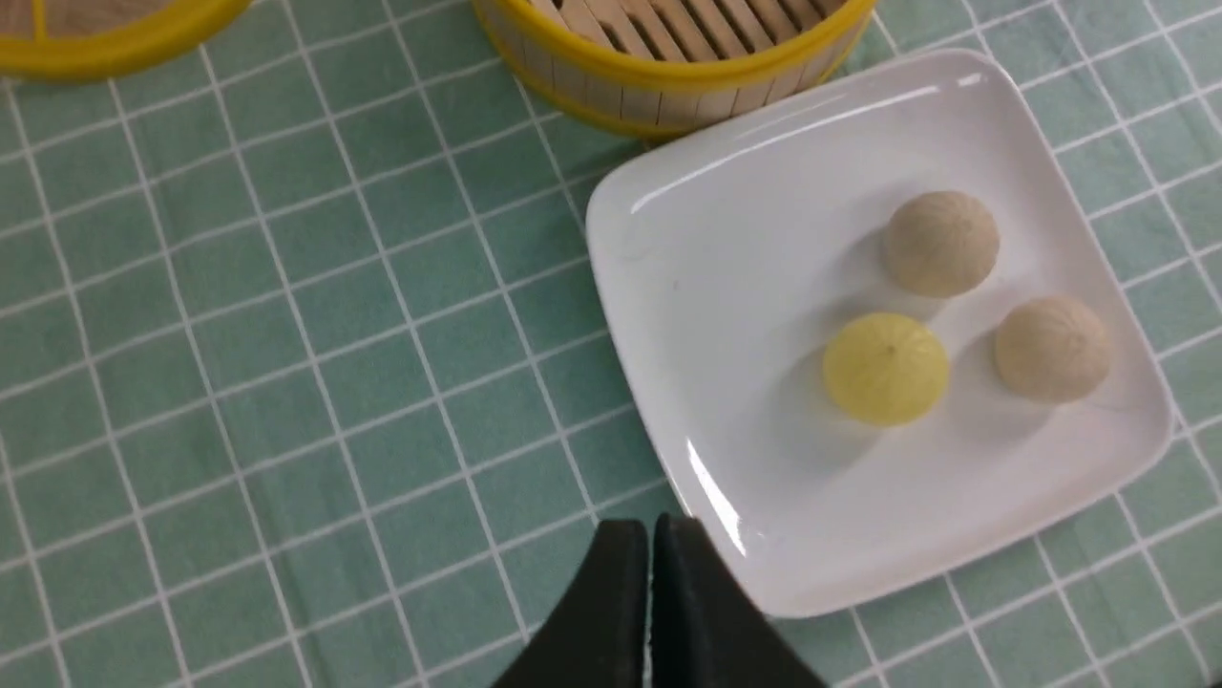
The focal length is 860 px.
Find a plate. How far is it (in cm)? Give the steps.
Pixel: (842, 507)
Edge pixels: (775, 105), (971, 558)
Size in pixels = √((971 − 775)² + (558 − 105)²) = 494 px
Actual size ≈ 24.0 cm
Depth = focal length × actual size ÷ size in pixels = 860 × 24.0 ÷ 494 = 41.8 cm
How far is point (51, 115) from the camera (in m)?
0.439
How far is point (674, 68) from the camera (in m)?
0.389
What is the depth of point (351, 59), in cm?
45.4
